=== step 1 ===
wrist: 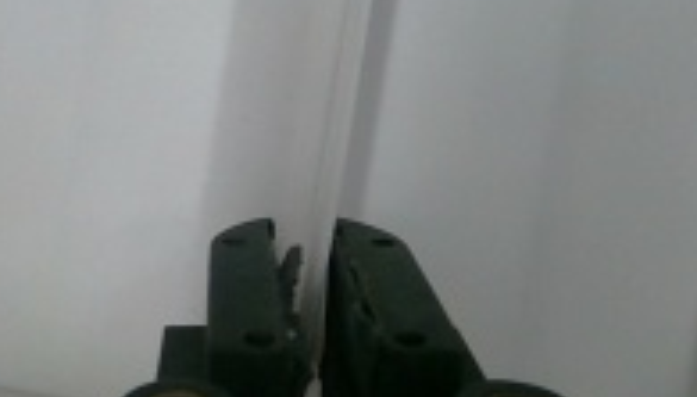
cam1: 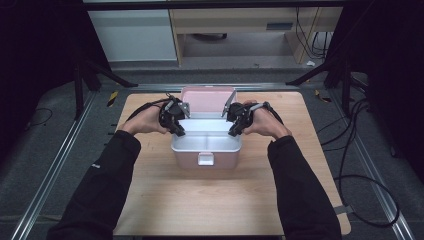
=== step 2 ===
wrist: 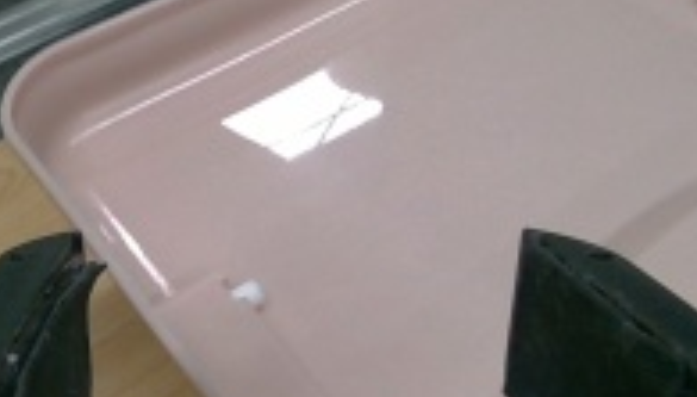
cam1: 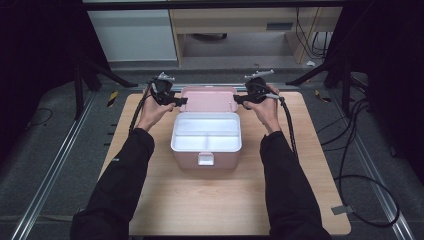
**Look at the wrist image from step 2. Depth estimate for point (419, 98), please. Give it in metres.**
0.215 metres

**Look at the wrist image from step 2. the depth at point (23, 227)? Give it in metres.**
0.271 metres

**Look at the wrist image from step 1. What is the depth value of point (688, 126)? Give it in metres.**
0.175 metres

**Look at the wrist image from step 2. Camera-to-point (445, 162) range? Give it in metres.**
0.202 metres

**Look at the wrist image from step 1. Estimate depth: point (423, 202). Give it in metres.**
0.166 metres

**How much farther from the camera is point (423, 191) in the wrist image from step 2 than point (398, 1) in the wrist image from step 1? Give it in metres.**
0.028 metres

